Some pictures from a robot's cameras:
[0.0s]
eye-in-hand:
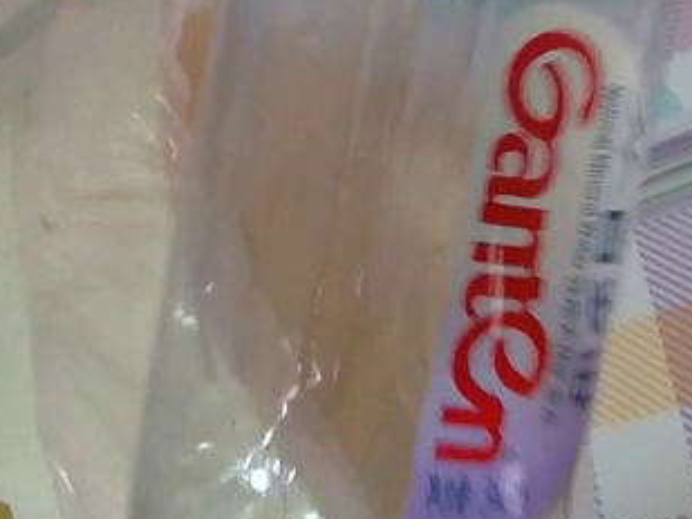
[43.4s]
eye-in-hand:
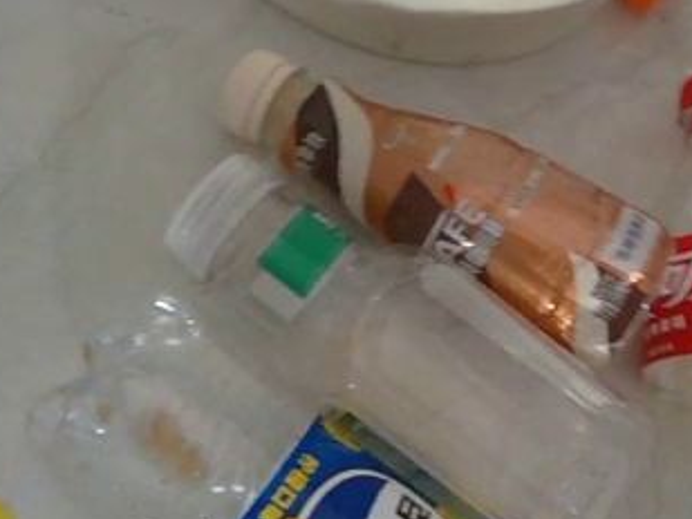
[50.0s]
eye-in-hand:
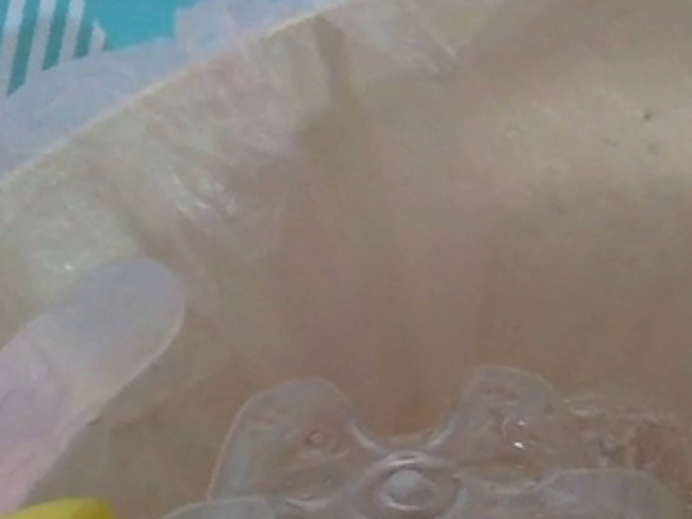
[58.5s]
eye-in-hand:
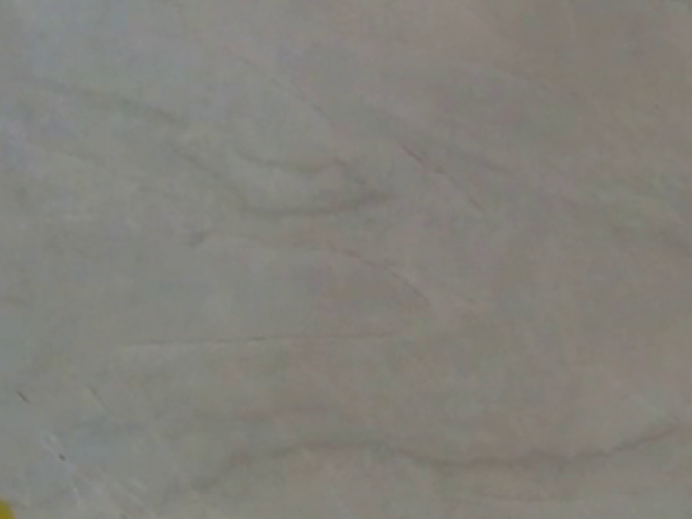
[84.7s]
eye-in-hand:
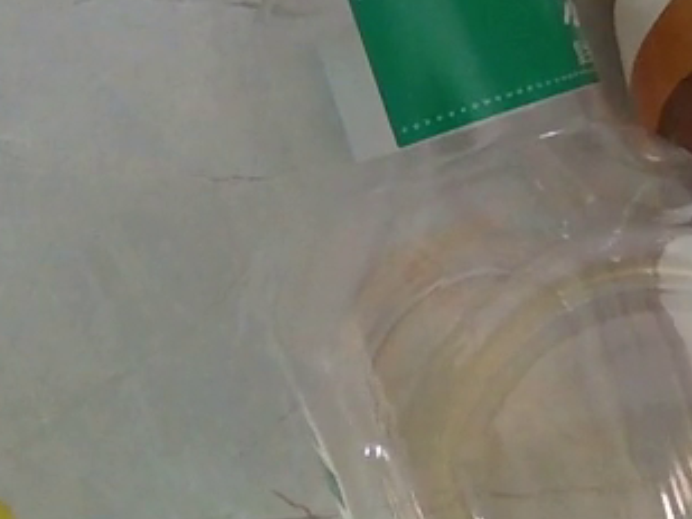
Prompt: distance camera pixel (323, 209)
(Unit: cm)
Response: Around 13.9 centimetres

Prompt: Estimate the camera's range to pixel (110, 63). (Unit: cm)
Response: Around 13.3 centimetres

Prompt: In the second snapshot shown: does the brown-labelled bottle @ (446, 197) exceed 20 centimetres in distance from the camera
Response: Yes

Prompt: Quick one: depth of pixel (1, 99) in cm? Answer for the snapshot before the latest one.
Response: Around 40.0 centimetres

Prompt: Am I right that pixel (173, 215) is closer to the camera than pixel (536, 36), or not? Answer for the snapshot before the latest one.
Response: Yes

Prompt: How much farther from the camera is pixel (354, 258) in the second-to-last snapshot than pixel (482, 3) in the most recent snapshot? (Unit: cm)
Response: 27.7 centimetres

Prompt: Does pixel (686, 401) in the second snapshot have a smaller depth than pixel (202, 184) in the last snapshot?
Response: No

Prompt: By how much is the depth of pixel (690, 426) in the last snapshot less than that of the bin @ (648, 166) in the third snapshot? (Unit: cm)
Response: 7.8 centimetres

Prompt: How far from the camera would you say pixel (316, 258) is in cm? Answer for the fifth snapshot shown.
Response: Around 13.9 centimetres

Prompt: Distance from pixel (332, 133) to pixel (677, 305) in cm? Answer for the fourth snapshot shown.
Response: Around 17.3 centimetres

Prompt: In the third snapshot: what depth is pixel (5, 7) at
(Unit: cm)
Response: Around 26.6 centimetres

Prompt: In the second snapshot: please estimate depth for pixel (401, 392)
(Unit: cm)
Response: Around 27.1 centimetres

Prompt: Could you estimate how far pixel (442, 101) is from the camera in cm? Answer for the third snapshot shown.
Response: Around 18.9 centimetres

